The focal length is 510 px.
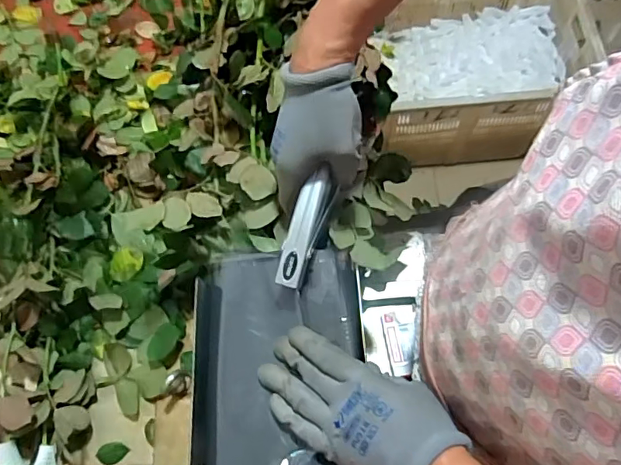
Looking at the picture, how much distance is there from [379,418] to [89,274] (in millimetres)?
426

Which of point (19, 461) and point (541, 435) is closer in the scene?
point (541, 435)

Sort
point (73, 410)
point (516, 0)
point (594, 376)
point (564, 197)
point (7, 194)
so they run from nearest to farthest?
1. point (594, 376)
2. point (564, 197)
3. point (73, 410)
4. point (7, 194)
5. point (516, 0)

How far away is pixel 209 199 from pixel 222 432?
22.6cm

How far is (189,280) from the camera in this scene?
611 millimetres

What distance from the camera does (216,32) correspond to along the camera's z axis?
0.619 meters

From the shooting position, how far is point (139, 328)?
1.971 ft

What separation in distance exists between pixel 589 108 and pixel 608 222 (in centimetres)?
7.6

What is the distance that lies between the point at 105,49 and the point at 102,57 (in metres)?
0.026

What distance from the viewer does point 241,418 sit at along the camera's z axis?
0.438m

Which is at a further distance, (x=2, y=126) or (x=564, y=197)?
(x=2, y=126)

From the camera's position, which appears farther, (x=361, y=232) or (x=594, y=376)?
(x=361, y=232)

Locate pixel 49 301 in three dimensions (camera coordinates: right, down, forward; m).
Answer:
(-0.323, 0.087, 0.626)

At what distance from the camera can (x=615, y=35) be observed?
1784 mm

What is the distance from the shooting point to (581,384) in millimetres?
248

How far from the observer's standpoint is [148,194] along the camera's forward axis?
689 millimetres

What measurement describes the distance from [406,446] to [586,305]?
17.6 cm

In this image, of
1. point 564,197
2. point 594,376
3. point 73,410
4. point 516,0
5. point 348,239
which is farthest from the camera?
point 516,0

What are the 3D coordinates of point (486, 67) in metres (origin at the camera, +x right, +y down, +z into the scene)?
(0.522, -0.488, 1.522)

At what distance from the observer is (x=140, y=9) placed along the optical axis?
0.853 m

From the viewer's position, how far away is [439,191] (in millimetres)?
1586

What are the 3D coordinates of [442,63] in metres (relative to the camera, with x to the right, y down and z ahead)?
(0.402, -0.508, 1.558)

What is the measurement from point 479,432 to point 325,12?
1.169ft
